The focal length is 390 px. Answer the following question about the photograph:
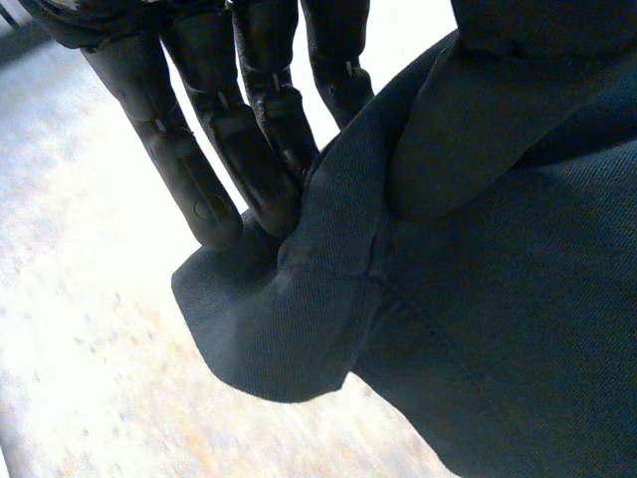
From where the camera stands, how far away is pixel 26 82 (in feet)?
3.392

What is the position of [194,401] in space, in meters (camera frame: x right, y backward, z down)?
(-0.175, -0.543, 0.223)

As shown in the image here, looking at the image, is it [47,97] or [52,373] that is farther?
[47,97]

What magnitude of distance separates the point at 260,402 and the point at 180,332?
0.171 m

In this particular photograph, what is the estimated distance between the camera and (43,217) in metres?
0.772

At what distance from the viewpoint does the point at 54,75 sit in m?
1.028

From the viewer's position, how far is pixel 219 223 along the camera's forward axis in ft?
0.402

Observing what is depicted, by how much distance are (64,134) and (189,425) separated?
745 millimetres

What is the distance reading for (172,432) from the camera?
0.527 m

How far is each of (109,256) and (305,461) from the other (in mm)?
484

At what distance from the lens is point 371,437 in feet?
1.596

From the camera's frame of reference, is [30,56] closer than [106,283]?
No

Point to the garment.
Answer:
[498, 299]

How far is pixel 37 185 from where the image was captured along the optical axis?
0.822 m

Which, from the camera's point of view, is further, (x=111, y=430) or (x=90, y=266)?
(x=90, y=266)

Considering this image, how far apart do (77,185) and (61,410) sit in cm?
45.2

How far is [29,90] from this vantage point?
1.012m

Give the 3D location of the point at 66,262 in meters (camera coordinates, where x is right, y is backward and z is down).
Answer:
(-0.461, -0.705, 0.037)
